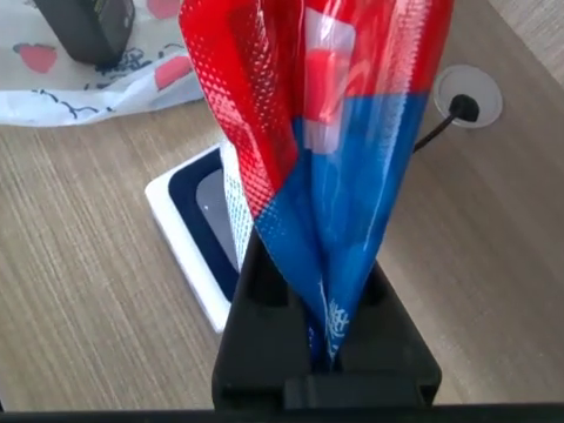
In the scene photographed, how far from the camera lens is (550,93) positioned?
329mm

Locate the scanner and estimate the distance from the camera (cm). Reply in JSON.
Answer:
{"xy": [196, 229], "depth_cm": 20.8}

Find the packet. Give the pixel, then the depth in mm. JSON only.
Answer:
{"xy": [329, 153], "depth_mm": 63}

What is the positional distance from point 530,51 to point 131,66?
332mm

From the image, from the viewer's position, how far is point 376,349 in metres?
0.07

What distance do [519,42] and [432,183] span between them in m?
0.16

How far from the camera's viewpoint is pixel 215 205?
211 mm

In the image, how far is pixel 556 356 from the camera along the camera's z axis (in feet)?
0.90

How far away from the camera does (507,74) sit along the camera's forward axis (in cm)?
32.9

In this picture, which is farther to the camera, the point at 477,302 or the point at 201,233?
the point at 477,302

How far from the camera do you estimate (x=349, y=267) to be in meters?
0.07

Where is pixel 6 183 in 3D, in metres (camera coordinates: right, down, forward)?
(-0.190, -0.019, 0.255)

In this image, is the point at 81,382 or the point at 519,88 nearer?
the point at 81,382

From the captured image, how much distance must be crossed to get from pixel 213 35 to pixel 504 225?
0.981ft

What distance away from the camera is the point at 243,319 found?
0.07m

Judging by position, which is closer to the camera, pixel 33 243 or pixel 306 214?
pixel 306 214

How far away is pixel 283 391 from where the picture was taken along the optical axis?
64 mm

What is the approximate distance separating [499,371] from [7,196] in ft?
1.16

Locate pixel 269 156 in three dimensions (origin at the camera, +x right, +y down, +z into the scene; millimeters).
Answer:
(-2, -9, 62)
